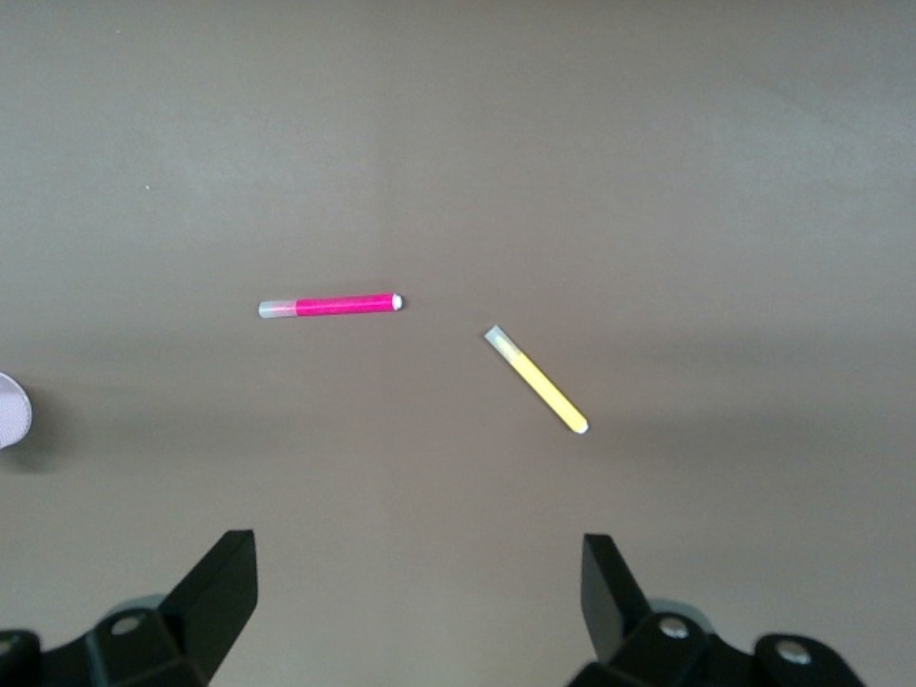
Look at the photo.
[INFO] side shift to align with the yellow pen located at (497, 337): Right 4.7 cm.
[INFO] the magenta pen located at (377, 301) left or right of hand: Left.
[INFO] forward gripper travel left to the magenta pen located at (377, 301): 36.0 cm.
[INFO] remaining fingertip advance to the yellow pen located at (497, 337): 35.8 cm.
